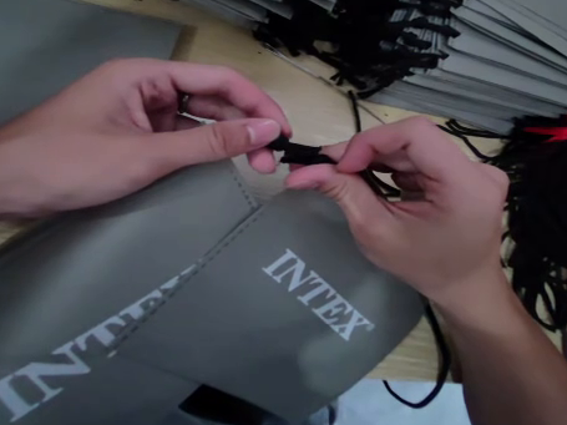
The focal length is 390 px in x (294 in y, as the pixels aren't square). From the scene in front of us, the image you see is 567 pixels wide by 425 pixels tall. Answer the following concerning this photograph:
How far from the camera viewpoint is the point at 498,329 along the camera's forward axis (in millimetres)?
226

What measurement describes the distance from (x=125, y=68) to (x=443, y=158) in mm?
142

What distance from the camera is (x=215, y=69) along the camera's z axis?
16.8cm

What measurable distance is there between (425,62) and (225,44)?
6.37 inches

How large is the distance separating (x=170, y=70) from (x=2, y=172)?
8.2 centimetres

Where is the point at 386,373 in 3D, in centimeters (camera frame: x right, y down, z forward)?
(6.9, 13.7, 30.3)

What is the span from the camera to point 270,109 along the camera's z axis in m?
0.179

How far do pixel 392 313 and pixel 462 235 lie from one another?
12.1 centimetres

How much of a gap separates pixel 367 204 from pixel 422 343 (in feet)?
0.614

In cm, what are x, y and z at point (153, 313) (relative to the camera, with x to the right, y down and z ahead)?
(-5.6, 5.5, 19.2)

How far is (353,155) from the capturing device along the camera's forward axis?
176 millimetres

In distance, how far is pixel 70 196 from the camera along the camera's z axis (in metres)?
0.150

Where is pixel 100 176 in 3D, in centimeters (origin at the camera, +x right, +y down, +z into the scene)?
(-6.7, -1.8, 14.5)

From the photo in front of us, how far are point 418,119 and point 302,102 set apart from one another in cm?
16.7

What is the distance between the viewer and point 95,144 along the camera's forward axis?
141 mm

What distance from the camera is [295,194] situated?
0.213m

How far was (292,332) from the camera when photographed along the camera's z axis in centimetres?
25.7

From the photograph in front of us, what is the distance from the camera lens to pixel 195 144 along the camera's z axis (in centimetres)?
15.7
